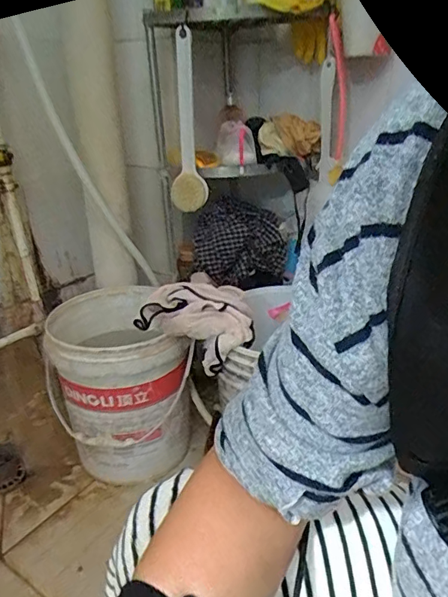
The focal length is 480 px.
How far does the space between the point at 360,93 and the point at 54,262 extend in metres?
0.858

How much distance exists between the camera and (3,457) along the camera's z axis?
110.3cm

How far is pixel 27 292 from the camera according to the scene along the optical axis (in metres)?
1.227

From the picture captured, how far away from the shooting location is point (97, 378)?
89.1cm

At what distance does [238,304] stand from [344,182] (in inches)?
25.12

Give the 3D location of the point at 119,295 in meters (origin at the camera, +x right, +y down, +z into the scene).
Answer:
(-0.256, -0.008, 1.167)

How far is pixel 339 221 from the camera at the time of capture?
0.247m

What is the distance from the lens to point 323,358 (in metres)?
0.264

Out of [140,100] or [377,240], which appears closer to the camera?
[377,240]

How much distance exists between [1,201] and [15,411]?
548 mm

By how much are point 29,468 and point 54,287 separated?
0.458 meters

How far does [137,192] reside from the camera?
48.88 inches

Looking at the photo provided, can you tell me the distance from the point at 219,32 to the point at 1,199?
642 mm

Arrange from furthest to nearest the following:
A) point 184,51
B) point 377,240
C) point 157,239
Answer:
point 157,239 → point 184,51 → point 377,240

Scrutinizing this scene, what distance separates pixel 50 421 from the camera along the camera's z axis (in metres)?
1.250

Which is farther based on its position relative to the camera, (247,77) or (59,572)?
(247,77)

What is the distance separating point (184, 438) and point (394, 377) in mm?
909

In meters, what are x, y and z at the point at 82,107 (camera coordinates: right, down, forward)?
(-0.302, -0.408, 1.015)

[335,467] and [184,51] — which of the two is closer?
[335,467]

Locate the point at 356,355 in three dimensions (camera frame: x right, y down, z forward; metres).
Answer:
(0.069, 0.029, 0.247)

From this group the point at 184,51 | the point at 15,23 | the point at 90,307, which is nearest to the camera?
the point at 15,23

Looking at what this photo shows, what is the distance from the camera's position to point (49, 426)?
1227 mm

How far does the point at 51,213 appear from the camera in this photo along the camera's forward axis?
1.198 m
